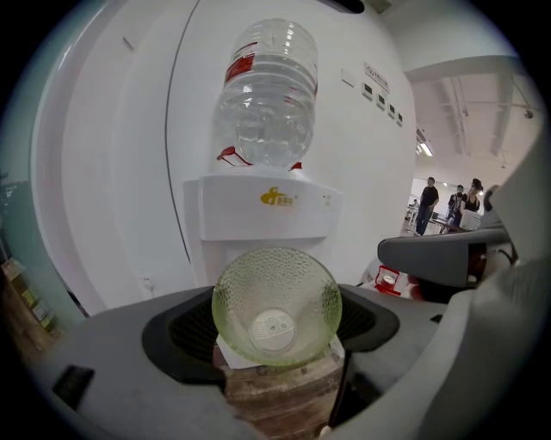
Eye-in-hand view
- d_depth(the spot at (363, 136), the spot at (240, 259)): 18.1 inches
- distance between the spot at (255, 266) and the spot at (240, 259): 0.5 inches
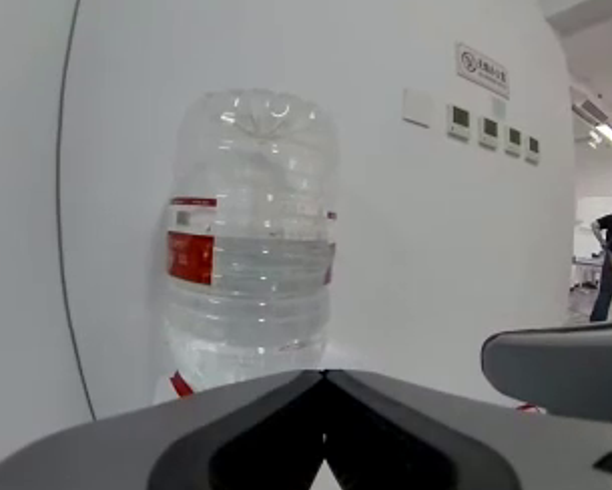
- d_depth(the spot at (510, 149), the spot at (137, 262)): 13.8 inches
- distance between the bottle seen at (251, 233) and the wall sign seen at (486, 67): 39.0 inches
